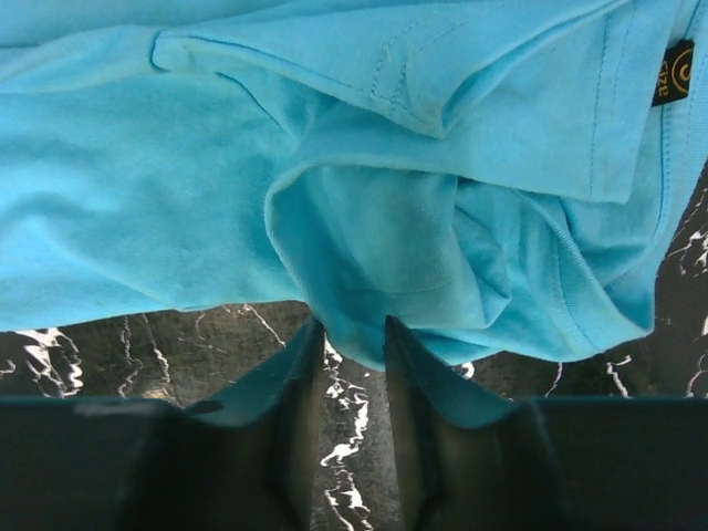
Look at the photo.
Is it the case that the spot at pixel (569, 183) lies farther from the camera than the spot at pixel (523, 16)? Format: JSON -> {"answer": true}
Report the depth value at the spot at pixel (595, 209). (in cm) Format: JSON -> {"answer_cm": 14.4}
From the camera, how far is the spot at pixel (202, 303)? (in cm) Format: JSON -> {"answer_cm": 16.3}
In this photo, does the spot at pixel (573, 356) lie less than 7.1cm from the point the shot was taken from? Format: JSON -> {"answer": false}
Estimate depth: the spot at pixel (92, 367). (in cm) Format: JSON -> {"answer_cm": 19.7}
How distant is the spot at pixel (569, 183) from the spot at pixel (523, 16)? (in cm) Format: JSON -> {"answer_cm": 5.0}
